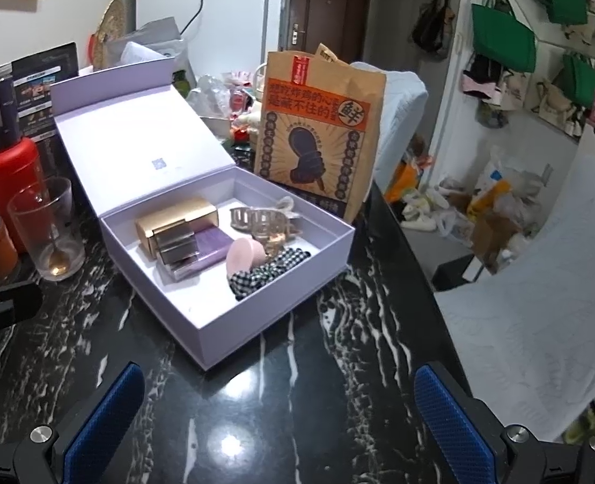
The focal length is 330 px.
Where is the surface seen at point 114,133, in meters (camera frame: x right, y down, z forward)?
(-0.266, -0.165, 0.415)

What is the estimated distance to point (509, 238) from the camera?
152.1cm

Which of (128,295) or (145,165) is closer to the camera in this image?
(128,295)

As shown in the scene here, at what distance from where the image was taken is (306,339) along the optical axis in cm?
31.9

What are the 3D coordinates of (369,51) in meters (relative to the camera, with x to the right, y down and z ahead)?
(0.843, -2.179, 3.264)

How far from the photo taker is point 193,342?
0.877 ft

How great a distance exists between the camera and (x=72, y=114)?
40.0 cm

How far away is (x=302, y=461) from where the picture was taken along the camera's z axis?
21.9 centimetres

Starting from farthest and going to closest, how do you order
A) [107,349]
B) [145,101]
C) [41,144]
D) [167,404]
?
[145,101]
[41,144]
[107,349]
[167,404]

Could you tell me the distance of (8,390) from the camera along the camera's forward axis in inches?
8.15

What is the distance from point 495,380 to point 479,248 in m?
1.31

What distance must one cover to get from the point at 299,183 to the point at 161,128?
22.8 cm

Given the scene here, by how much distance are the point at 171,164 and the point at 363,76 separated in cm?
28.0

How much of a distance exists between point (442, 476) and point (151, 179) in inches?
18.59

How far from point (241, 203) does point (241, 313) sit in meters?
0.26

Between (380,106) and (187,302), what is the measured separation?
0.32 metres

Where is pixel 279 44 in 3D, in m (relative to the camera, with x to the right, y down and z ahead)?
(-0.054, -0.689, 1.006)

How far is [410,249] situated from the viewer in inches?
18.23

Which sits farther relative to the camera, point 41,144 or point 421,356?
point 41,144

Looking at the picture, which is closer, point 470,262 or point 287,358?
point 287,358

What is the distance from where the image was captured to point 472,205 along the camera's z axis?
76.40 inches

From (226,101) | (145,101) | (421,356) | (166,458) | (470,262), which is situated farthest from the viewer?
(470,262)

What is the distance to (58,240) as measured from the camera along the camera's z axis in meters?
0.31
